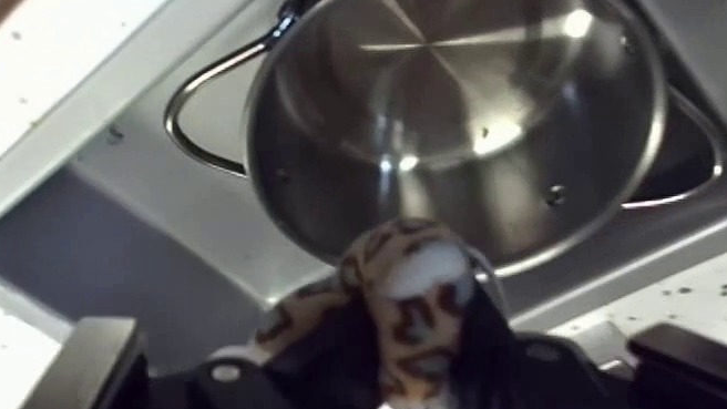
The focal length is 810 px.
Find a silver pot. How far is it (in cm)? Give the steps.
Location: (450, 85)
Edge pixels: (181, 87), (664, 124)
Span in pixels = sqrt((664 - 181)**2 + (124 - 87)**2) = 484 px
Physical span ~ 14.4 cm
Depth = focal length * physical span / span in pixels = 810 * 14.4 / 484 = 24.1 cm
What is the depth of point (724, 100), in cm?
22.5
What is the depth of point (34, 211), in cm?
31.9
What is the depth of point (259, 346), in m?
0.140
